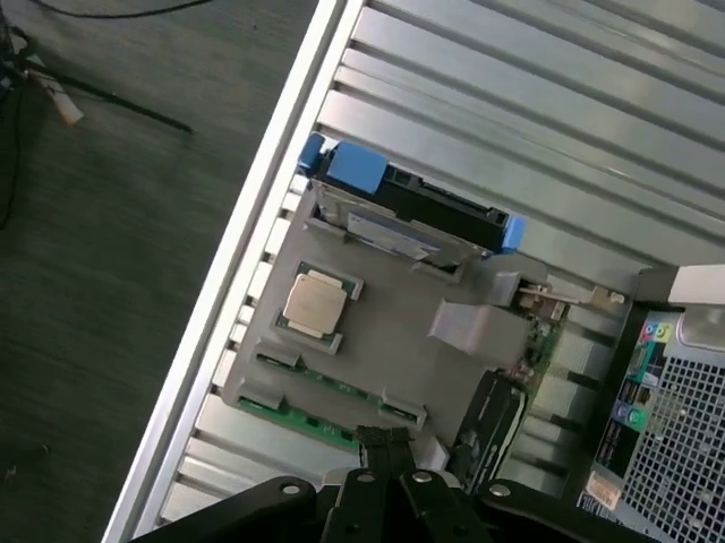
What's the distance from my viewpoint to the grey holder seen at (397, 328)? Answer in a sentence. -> The grey holder seen at (397, 328) lies at roughly 369 millimeters from the camera.
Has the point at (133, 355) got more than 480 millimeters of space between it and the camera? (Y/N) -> Y.
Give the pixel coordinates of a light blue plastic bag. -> I'd need a view that shows the light blue plastic bag, and this one doesn't.
